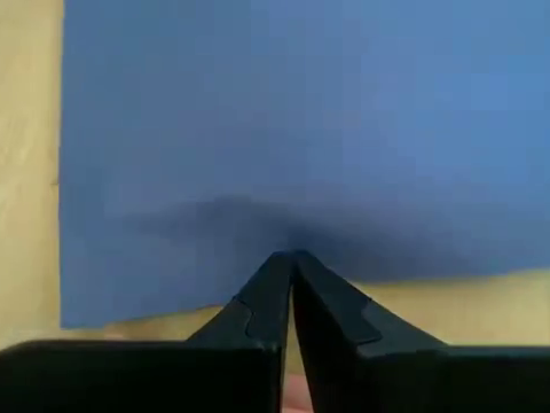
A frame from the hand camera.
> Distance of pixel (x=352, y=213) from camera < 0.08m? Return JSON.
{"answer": false}
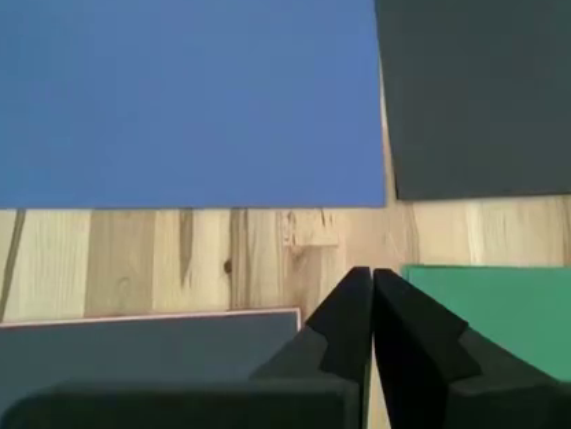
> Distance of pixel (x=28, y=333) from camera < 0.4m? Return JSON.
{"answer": true}
